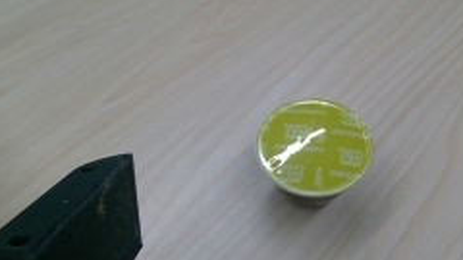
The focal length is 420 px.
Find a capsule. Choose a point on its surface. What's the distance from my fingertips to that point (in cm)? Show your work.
Where the fingertips would meet: pixel (315, 182), depth ≈ 11.4 cm
Capsule: pixel (315, 151), depth ≈ 18.7 cm
Forward = object depth - fingertip depth = 18.7 - 11.4 = 7.3 cm
Right of the fingertips ≈ 0.6 cm
Down from the fingertips ≈ -0.9 cm
Total distance = √(forward² + right² + down²) = √(7.3² + 0.6² + (-0.9)²) = 7.4 cm
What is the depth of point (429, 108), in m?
0.249
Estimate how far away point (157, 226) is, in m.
0.210
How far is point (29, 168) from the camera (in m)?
0.230
